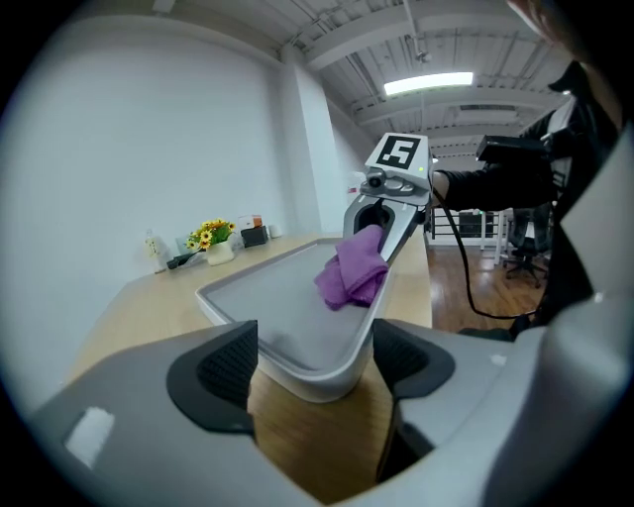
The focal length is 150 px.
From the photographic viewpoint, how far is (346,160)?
2.225m

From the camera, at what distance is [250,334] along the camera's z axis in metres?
0.073

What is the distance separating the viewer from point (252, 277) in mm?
278

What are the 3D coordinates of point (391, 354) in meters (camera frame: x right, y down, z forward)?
(0.039, 0.054, 0.064)

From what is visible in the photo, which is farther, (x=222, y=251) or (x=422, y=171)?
(x=222, y=251)

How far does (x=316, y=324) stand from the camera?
0.135m

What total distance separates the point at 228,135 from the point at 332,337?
1277 millimetres

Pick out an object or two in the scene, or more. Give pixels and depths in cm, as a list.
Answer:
- tray (277, 296): 20.0 cm
- cloth (354, 269): 13.4 cm

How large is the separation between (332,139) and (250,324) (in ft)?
5.968

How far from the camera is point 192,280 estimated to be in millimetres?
354

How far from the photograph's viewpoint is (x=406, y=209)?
0.582 feet

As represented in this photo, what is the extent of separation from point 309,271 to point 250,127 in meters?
1.299

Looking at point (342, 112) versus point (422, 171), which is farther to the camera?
point (342, 112)

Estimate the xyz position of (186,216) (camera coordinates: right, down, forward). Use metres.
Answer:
(-0.730, -0.193, 0.677)

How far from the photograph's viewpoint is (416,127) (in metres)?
2.858

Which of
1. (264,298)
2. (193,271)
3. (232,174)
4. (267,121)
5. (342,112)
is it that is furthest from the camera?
(342,112)

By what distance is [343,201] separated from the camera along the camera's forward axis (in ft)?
5.131

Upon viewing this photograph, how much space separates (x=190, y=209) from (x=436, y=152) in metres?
6.019
